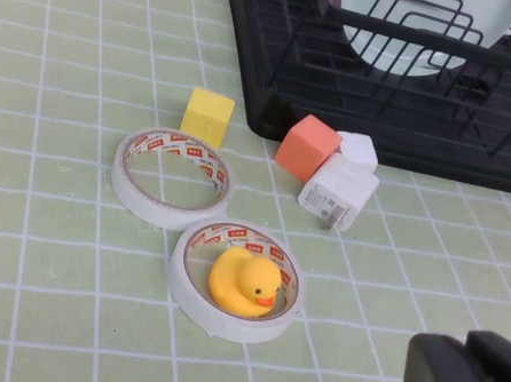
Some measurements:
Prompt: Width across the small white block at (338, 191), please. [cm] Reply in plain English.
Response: The small white block at (338, 191): about 4.5 cm.

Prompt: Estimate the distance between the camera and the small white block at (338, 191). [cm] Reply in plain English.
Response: 54.1 cm, roughly.

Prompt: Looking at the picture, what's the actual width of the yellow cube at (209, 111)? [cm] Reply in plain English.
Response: About 3.4 cm, judging by the image.

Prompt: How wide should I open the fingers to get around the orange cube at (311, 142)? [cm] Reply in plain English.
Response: Close to 3.9 cm.

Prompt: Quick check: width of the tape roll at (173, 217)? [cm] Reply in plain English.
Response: Best guess: 8.9 cm.

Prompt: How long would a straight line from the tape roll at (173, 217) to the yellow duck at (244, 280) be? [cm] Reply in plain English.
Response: Looks like 7.7 cm.

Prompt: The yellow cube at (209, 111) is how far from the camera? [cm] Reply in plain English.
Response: About 54.4 cm.

